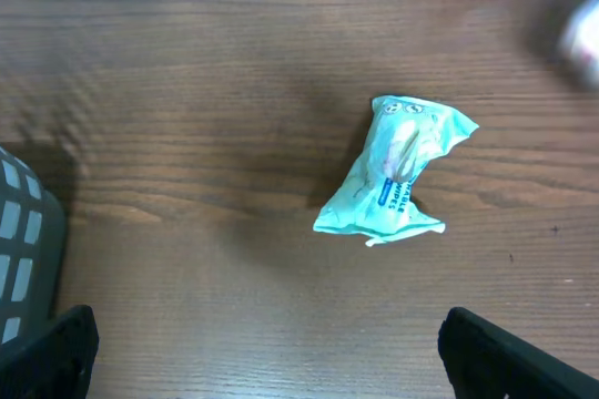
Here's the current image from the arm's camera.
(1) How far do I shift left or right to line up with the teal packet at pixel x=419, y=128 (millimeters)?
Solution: right by 104 mm
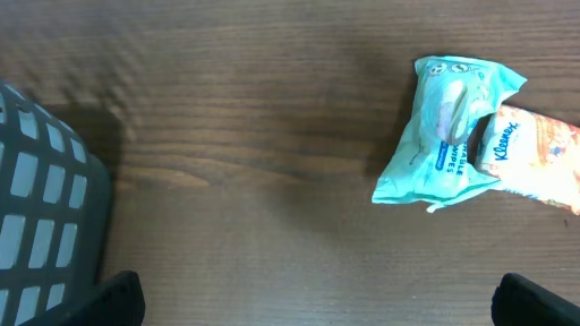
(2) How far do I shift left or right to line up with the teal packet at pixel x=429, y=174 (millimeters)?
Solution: right by 71 mm
